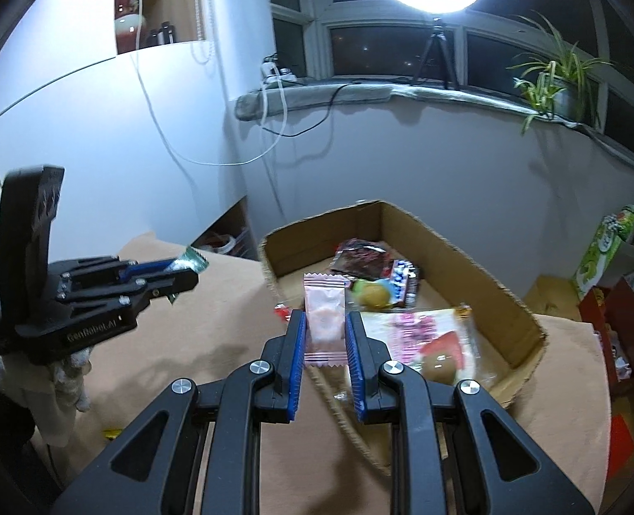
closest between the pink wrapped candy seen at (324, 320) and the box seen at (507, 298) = the pink wrapped candy
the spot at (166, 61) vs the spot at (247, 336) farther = the spot at (166, 61)
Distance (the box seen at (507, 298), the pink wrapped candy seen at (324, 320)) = 6.8 inches
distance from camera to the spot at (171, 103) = 17.5 inches
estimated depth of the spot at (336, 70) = 42.7 inches
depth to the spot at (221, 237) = 32.5 inches
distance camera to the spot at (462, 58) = 30.6 inches
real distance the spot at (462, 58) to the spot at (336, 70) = 26.0 inches
